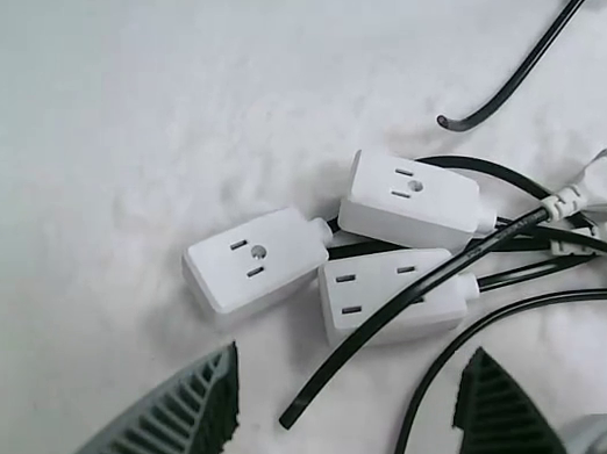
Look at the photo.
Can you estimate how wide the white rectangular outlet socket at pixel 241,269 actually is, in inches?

1.1

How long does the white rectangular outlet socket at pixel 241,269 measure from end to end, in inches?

1.8

